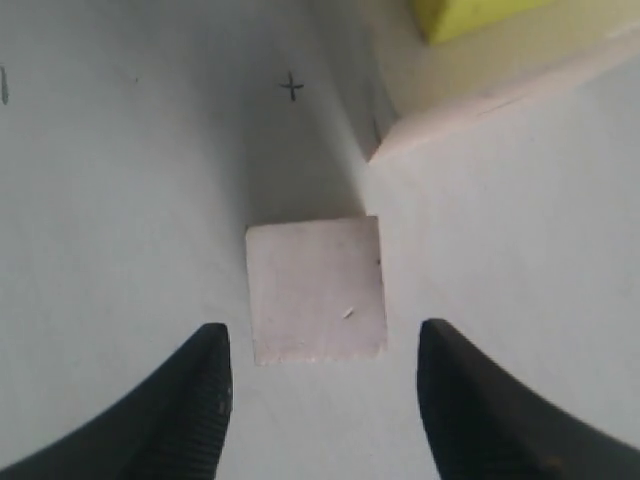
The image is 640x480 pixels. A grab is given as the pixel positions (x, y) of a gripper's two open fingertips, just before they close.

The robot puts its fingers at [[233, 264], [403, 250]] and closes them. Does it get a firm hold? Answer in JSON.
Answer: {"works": true}

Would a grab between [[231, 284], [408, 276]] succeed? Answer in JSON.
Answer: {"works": true}

